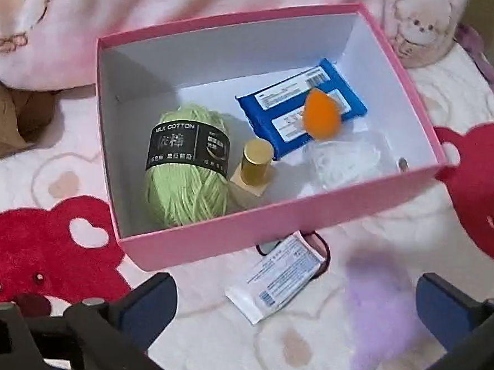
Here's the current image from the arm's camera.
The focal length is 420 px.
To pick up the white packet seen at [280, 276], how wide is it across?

~2in

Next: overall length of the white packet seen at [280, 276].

~4in

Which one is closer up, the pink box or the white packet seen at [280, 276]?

The white packet

